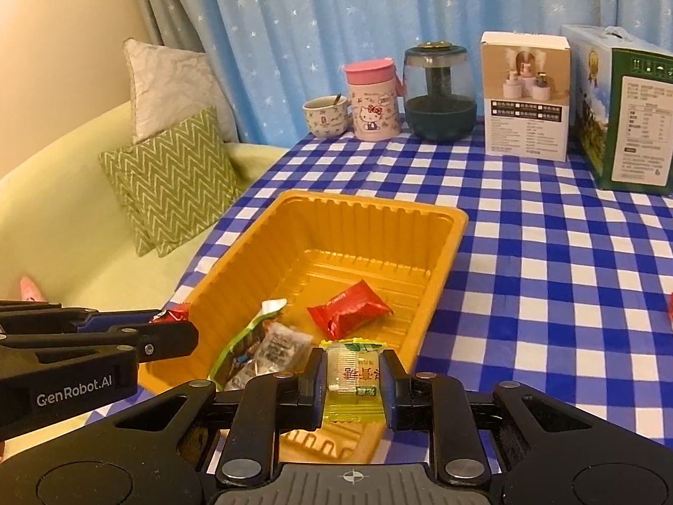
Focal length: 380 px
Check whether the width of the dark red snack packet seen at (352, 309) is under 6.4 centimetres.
yes
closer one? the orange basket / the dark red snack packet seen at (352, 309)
the dark red snack packet
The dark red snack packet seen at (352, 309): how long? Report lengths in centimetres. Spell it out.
six centimetres
